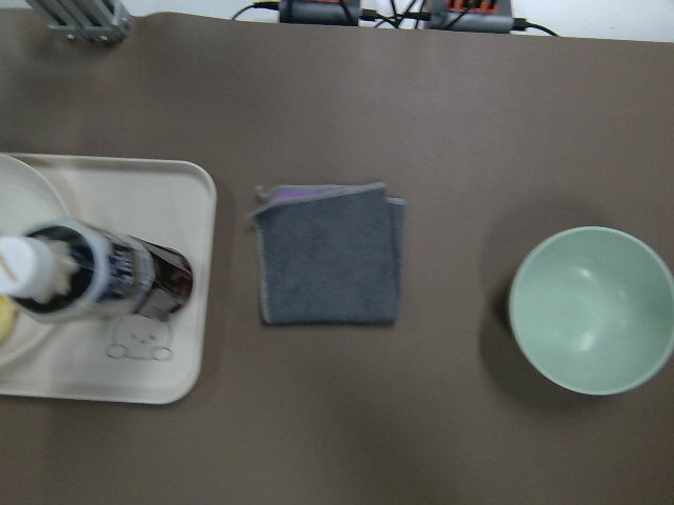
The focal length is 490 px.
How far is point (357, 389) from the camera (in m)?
0.434
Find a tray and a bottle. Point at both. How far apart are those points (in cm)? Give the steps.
Tray: at (134, 358), depth ≈ 43.8 cm
Bottle: at (71, 270), depth ≈ 27.0 cm
Difference in the image plane ≈ 9.3 cm
Depth difference = 43.8 - 27.0 = 16.8 cm
Distance = √(difference in the image plane² + depth difference²) = √(9.3² + 16.8²) = 19.2 cm
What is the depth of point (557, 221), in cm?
45.0
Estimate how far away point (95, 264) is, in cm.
28.1
